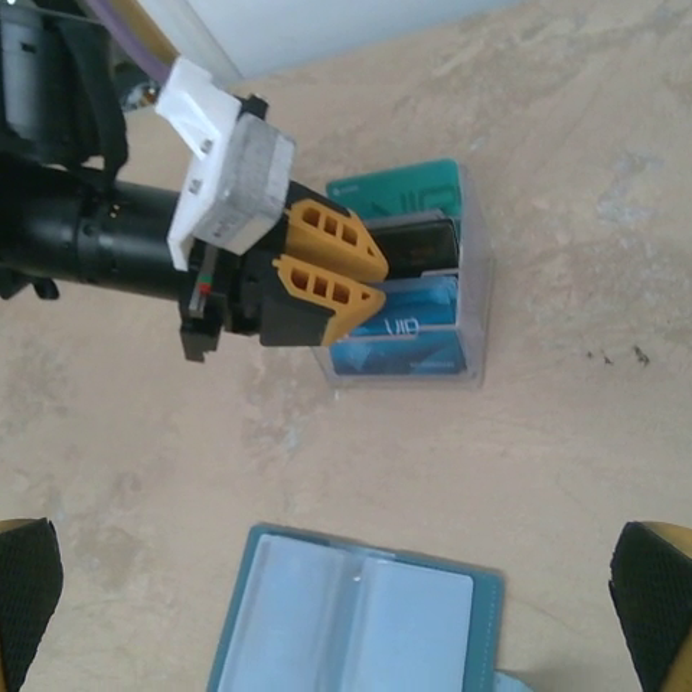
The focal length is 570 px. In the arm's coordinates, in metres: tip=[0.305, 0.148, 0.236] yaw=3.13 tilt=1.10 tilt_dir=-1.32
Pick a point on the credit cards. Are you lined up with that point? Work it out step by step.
Credit cards: at (411, 329)
Spot straight below the gripper: (556, 646)
Error right in the picture: about -0.044 m
Error up in the picture: about 0.167 m
Picture right, in the arm's axes = (cos(yaw), sin(yaw)) = (cos(3.13), sin(3.13)) = (-1.000, 0.012)
Picture up, in the arm's axes = (-sin(yaw), cos(yaw)) = (-0.012, -1.000)
Move = error right * picture right + error up * picture up = -0.044 * (-1.000, 0.012) + 0.167 * (-0.012, -1.000) = (0.042, -0.168) m
New position = tip + move = (0.305, 0.148) + (0.042, -0.168) = (0.347, -0.020) m
Distance to move = sqrt(0.042^2 + (-0.168)^2) = 0.173 m
Lined up (within 0.02 m)? 0.173 >= 0.02, so no
